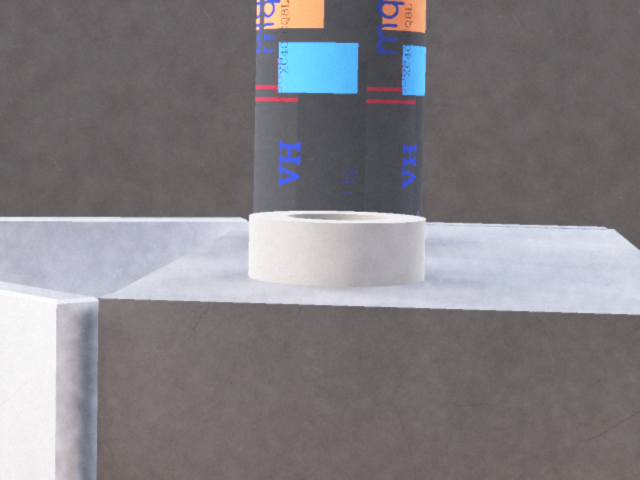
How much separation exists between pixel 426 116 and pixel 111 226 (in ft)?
9.532

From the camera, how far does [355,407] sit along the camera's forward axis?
17.82 inches

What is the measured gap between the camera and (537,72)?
3.610 meters

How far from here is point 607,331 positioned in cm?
44.5

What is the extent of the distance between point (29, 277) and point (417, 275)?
11.51 inches

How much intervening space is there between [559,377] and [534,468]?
25 mm

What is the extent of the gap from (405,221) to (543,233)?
23.3 cm

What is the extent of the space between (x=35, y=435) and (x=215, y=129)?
3.250 metres

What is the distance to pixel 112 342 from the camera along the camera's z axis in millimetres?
457

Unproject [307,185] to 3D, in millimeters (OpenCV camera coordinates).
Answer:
(-5, -21, 647)

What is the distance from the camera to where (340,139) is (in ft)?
2.111

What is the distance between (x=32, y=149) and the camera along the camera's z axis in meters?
3.746

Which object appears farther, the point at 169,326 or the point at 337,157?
the point at 337,157

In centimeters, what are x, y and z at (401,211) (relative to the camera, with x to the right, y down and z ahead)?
(3.2, -1.1, 65.6)

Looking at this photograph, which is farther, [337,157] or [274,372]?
[337,157]

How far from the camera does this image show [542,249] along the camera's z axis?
2.134 ft

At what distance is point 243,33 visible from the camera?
3674 mm

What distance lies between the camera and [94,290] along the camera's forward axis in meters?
0.769

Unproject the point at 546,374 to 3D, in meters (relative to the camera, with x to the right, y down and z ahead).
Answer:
(0.060, 0.036, 0.448)

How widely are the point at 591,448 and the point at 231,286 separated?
11.7cm

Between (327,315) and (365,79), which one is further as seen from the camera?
(365,79)
